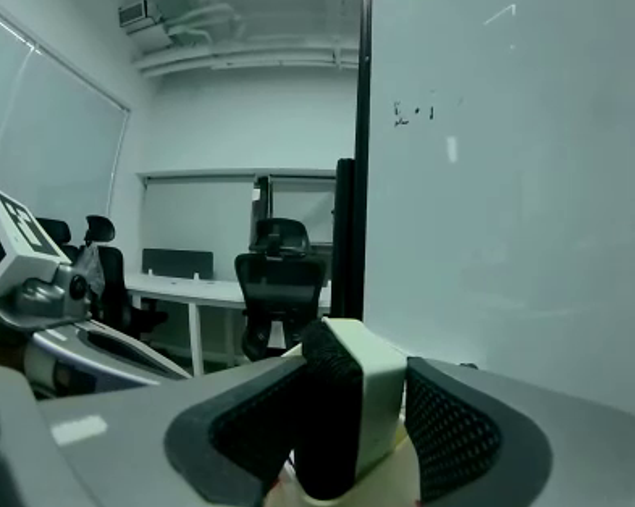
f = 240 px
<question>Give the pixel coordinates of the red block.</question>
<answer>The camera can't see the red block from here.</answer>
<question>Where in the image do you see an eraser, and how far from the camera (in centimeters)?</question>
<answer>(354, 402), 7.8 cm</answer>
